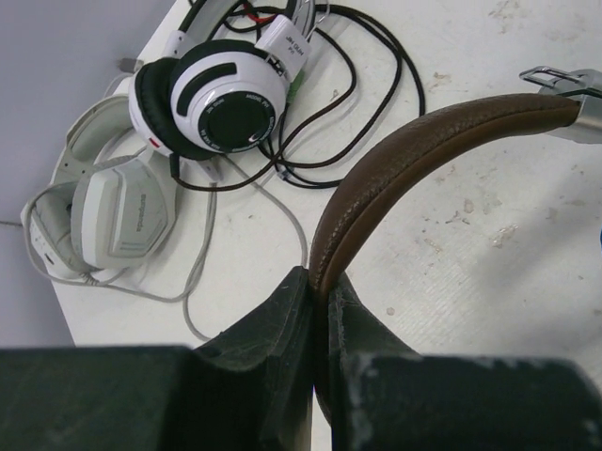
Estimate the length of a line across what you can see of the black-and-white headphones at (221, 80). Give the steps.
Actual span ≈ 14.2 cm
Edge pixels: (132, 80), (293, 80)
Span in the image = 293 - 132 = 161 px
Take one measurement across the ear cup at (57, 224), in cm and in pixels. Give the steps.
Actual span ≈ 8.3 cm
Edge pixels: (51, 188), (65, 263)
Span in the image = √((65 - 51)² + (263 - 188)²) = 76 px
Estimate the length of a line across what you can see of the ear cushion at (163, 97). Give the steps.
Actual span ≈ 8.7 cm
Edge pixels: (150, 64), (187, 158)
Span in the image = √((187 - 150)² + (158 - 64)²) = 101 px
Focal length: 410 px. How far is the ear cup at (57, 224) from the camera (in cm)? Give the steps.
Depth = focal length · actual span / span in the image = 410 · 8.3 / 76 = 44.8 cm
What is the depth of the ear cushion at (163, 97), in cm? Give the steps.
Depth = focal length · actual span / span in the image = 410 · 8.7 / 101 = 35.3 cm
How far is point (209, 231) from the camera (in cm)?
42.2
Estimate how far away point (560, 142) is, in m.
0.277
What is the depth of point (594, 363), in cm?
25.3
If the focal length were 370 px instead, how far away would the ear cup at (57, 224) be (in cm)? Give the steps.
Depth = focal length · actual span / span in the image = 370 · 8.3 / 76 = 40.4 cm
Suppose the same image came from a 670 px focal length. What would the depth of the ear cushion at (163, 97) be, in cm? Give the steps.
Depth = focal length · actual span / span in the image = 670 · 8.7 / 101 = 57.7 cm
